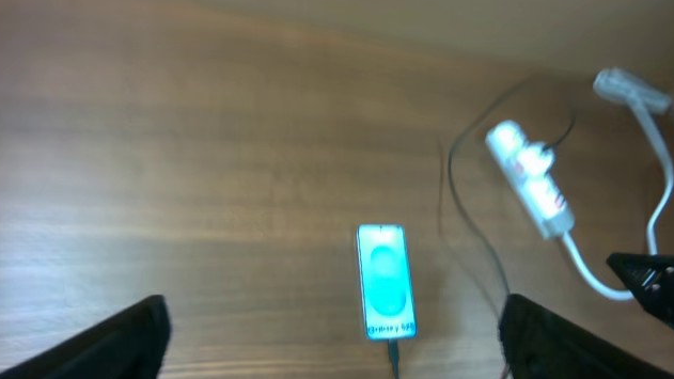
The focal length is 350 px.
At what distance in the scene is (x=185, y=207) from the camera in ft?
1.401

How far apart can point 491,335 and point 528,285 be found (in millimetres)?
106

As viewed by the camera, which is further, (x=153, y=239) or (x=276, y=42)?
(x=276, y=42)

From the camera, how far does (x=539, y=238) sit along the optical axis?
0.565 m

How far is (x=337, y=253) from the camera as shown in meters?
0.459

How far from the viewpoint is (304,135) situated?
0.514 meters

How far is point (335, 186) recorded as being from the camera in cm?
49.6

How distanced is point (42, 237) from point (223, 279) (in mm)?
198

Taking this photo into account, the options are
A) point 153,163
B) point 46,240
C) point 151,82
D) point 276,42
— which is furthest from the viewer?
point 276,42

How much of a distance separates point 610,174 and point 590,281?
250 mm

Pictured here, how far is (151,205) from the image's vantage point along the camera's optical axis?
1.368ft

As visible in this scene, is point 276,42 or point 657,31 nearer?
point 276,42

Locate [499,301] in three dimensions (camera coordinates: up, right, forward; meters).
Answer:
(-0.163, 0.236, 0.499)

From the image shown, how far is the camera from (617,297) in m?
0.559

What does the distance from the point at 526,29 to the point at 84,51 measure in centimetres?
72.9

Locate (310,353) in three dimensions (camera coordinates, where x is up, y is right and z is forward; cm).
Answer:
(-19.3, -3.1, 40.3)

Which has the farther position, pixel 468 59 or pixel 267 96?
pixel 468 59

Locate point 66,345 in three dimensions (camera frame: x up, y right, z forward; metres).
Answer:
(-0.030, -0.052, 0.066)

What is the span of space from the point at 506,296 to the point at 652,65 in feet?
2.227

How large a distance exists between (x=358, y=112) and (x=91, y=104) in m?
0.370

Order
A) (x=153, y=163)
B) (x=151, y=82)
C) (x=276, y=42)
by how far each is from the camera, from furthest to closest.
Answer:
(x=276, y=42) → (x=151, y=82) → (x=153, y=163)

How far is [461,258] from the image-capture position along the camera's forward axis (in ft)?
1.668

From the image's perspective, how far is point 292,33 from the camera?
58.1cm
